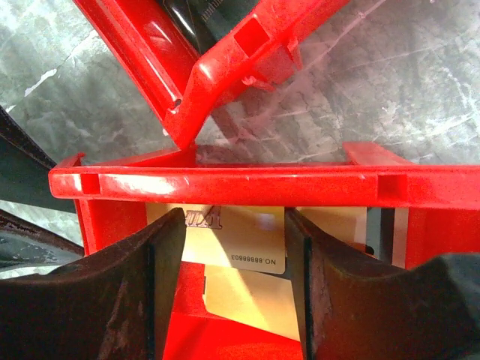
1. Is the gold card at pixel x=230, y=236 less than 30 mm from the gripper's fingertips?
yes
